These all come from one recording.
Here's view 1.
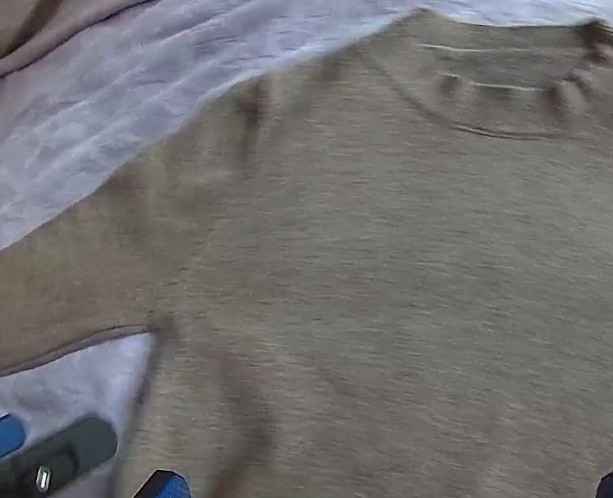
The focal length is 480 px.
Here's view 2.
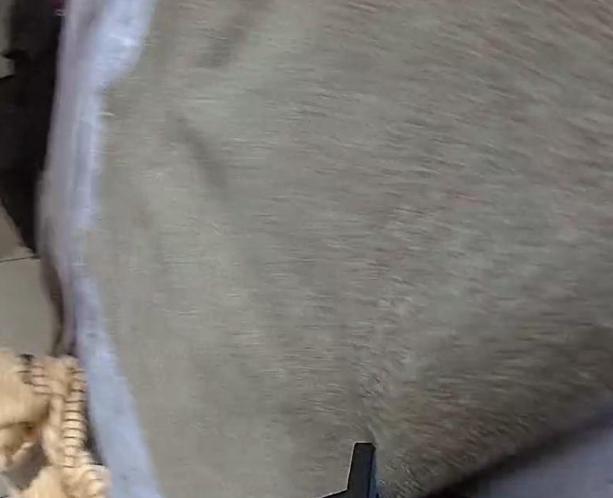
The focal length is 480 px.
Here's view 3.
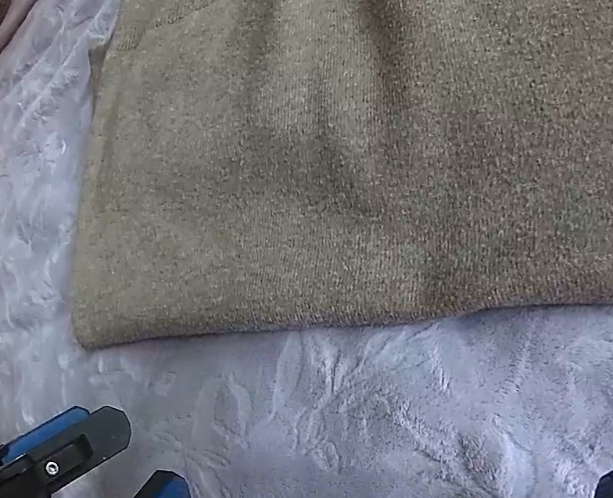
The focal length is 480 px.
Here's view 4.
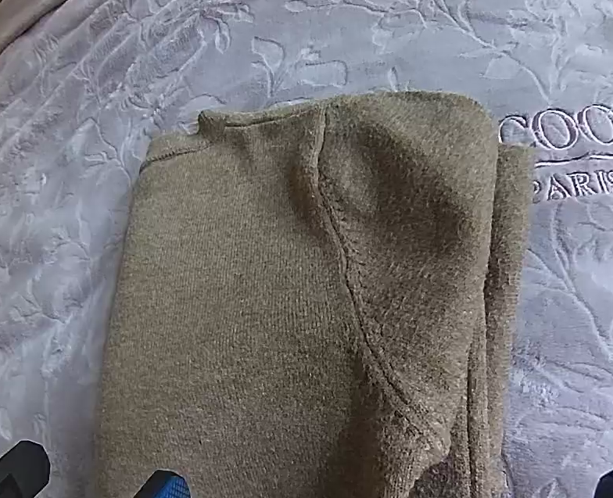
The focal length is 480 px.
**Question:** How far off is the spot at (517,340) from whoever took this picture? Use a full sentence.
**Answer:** From where the picture was taken, the spot at (517,340) is about 195 mm away.

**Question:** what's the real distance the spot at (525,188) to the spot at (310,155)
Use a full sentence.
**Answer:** The spot at (525,188) and the spot at (310,155) are 105 mm apart.

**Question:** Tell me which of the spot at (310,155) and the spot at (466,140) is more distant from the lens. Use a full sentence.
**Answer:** Between the spot at (466,140) and the spot at (310,155), the one that lies farther from the camera is the spot at (310,155).

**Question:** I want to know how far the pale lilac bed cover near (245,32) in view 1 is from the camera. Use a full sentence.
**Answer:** The image puts the pale lilac bed cover near (245,32) in view 1 at a depth of 375 mm.

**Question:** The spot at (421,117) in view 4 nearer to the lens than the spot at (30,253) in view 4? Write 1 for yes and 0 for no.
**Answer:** 1

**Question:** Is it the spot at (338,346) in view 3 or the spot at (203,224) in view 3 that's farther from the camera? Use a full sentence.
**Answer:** Comparing the spot at (203,224) in view 3 and the spot at (338,346) in view 3, the more distant object is the spot at (203,224) in view 3.

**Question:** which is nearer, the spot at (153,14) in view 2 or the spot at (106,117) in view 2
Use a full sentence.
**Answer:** Between the spot at (153,14) in view 2 and the spot at (106,117) in view 2, the one closer to the camera is the spot at (153,14) in view 2.

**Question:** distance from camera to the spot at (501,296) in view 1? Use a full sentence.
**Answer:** The spot at (501,296) in view 1 has a depth from the camera of 221 mm.

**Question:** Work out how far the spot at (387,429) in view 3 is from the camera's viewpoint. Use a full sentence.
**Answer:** The camera sees the spot at (387,429) in view 3 at a depth of 163 mm.

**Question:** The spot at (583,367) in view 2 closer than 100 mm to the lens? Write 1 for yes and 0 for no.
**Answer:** 1

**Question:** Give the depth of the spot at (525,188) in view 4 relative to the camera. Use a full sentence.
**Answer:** The distance from the camera to the spot at (525,188) in view 4 is 194 mm.

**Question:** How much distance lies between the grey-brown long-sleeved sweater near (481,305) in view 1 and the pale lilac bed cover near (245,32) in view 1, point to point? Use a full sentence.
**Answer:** From the grey-brown long-sleeved sweater near (481,305) in view 1 to the pale lilac bed cover near (245,32) in view 1 it is 295 mm.

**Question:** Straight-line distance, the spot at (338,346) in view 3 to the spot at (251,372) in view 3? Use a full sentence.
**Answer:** distance from the spot at (338,346) in view 3 to the spot at (251,372) in view 3 is roughly 49 mm

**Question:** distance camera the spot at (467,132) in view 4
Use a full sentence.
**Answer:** The camera's distance to the spot at (467,132) in view 4 comes out to 201 mm.

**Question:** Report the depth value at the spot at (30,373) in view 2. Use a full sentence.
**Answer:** The spot at (30,373) in view 2 has a depth from the camera of 705 mm.

